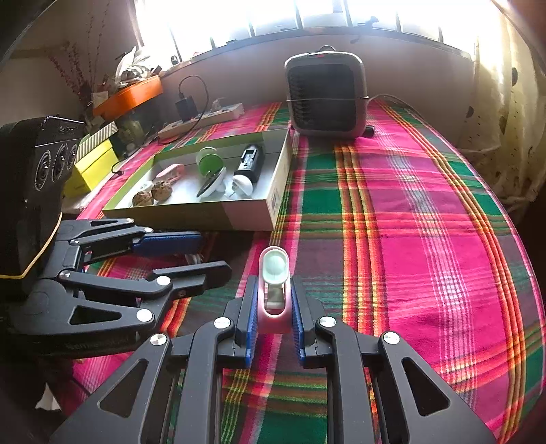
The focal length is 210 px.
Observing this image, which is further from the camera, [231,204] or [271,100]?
[271,100]

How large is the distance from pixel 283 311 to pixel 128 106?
71.0 centimetres

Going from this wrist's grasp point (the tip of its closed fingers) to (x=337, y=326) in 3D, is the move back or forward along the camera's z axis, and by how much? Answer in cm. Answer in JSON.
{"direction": "back", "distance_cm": 5.5}

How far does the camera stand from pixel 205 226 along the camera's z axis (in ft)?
0.635

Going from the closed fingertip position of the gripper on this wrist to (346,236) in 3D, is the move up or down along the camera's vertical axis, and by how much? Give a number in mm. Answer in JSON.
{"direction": "up", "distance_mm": 31}

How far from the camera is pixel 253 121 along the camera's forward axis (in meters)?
0.420

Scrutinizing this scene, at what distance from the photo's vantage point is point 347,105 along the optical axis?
0.230 meters

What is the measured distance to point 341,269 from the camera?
0.144 meters

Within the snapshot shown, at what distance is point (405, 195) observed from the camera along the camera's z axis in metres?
0.179

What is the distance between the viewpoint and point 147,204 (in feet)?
0.772

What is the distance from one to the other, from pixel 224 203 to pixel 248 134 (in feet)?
0.481

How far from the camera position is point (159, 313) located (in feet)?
0.274

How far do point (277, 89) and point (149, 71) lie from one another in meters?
0.443

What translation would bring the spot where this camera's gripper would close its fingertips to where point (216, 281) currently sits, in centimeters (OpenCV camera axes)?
(-3.7, -0.3, 0.2)

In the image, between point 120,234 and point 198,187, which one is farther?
point 198,187

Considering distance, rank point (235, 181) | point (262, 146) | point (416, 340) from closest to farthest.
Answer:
point (416, 340)
point (235, 181)
point (262, 146)

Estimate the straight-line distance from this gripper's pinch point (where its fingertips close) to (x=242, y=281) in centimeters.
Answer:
3.4

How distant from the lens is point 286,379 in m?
0.099

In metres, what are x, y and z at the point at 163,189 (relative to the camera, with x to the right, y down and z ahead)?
(-0.140, -0.051, 0.245)

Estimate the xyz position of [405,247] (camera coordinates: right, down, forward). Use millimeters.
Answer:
(107, 15, 142)

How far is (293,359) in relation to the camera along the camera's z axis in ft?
0.353

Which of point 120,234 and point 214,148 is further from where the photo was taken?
point 214,148

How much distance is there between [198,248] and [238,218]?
1.63 inches

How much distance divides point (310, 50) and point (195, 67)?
37.4cm

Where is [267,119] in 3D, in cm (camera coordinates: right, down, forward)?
(-0.8, -24.2, 41.8)

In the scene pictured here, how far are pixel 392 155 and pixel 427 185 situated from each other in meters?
0.072

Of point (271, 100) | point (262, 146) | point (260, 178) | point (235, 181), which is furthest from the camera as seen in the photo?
point (271, 100)
